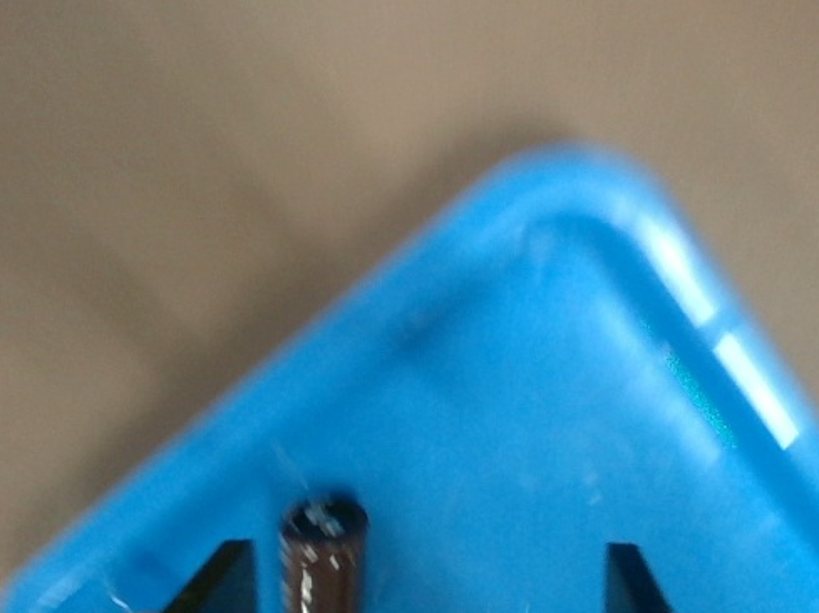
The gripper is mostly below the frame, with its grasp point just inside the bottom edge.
Is the gripper more to the left than the electrolytic capacitor at column 322, row 533 is?
no
After going 3 inches forward, am I still short of the electrolytic capacitor at column 322, row 533?
no
